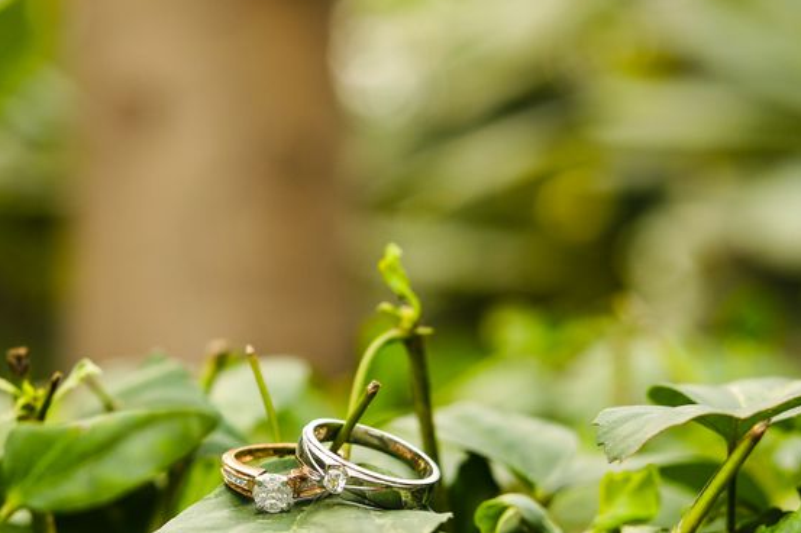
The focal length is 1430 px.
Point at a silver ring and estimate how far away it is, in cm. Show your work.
Position in the image: (362, 477)
Endpoints: (296, 443), (432, 488)
Size in the image = √((432 - 296)² + (488 - 443)²) = 143 px
Actual size ≈ 2.1 cm
Distance from the camera = focal length × actual size / size in the image = 1430 × 2.1 / 143 = 21.0 cm
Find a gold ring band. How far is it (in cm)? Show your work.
Position in the image: (265, 480)
Endpoints: (220, 459), (320, 496)
Size in the image = √((320 - 220)² + (496 - 459)²) = 107 px
Actual size ≈ 1.5 cm
Distance from the camera = focal length × actual size / size in the image = 1430 × 1.5 / 107 = 20.0 cm
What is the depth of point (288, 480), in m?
0.206
